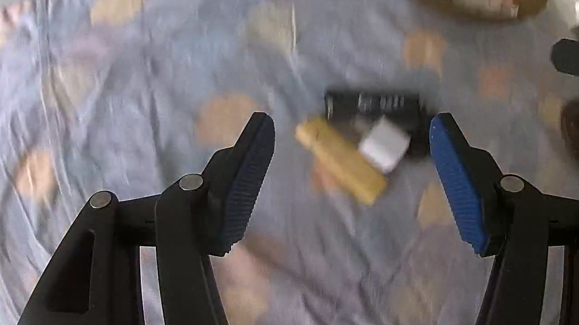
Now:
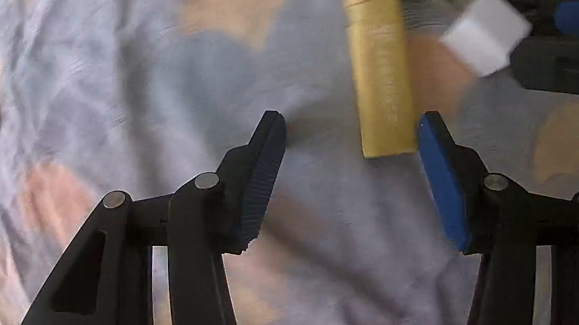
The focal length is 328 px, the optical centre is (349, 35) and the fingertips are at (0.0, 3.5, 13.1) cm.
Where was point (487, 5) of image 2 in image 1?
[382, 128]
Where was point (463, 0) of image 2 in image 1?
[366, 128]
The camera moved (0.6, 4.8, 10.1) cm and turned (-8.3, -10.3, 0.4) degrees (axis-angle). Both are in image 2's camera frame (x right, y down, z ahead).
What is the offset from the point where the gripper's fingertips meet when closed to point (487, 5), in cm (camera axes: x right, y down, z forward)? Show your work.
Same point in image 1: (382, 128)
Lens distortion: too large to triangulate
Depth ≈ 13.2 cm
Right of the camera ≈ 6.0 cm
Down from the camera ≈ -1.3 cm
From the fingertips = (right, down, depth) − fingertips = (6.0, -1.3, 13.2) − (0.0, 3.5, 13.1) = (6.0, -4.8, 0.1) cm
Would the fingertips close on that exact spot? no
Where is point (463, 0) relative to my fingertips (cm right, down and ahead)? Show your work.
Same point in image 1: (366, 128)
Lens distortion: small
Corrected for the turn = (366, 128) rotated by (8.3, 10.3, -0.4) degrees = (425, 80)
Parallax in y = 80 − 0 = 80 px
Pixels from centre = 80 − 35 = 45 px
Depth = (focal length × move down − pixels from centre × move ahead) ÷ parallax = (328 × 4.8 − 45 × 10.1) ÷ 80 = (1574.4 − 454.5) ÷ 80 = 1119.9 ÷ 80 = 14.0 cm
Right of the camera ≈ 5.1 cm
Down from the camera ≈ -1.5 cm
From the fingertips = (right, down, depth) − fingertips = (5.1, -1.5, 14.0) − (0.0, 3.5, 13.1) = (5.1, -5.0, 0.9) cm
Would the fingertips close on that exact spot? no
